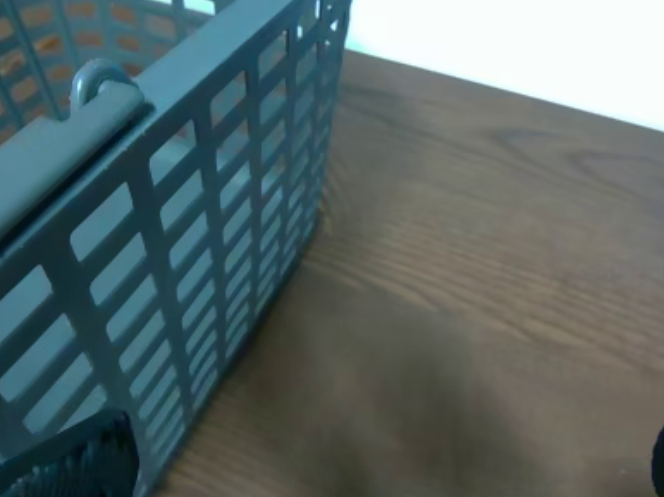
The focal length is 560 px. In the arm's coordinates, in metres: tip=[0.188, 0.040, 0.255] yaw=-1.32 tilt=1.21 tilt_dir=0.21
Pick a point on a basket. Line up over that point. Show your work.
Basket: pixel (55, 294)
Spot straight below the gripper: below the picture
Gap right in the picture ≈ -0.087 m
Gap up in the picture ≈ 0.051 m
Picture right, in the arm's axes = (cos(yaw), sin(yaw)) = (cos(-1.32), sin(-1.32)) = (0.248, -0.969)
Picture up, in the arm's axes = (-sin(yaw), cos(yaw)) = (0.969, 0.248)
Move = gap right × picture right + gap up × picture up = -0.087 × (0.248, -0.969) + 0.051 × (0.969, 0.248) = (0.028, 0.097) m
Goal = tip + move = (0.188, 0.040) + (0.028, 0.097) = (0.216, 0.137) m
Distance to move = √(0.028² + 0.097²) = 0.101 m
Lined up already (within 0.02 m)? 0.101 ≥ 0.02, so no
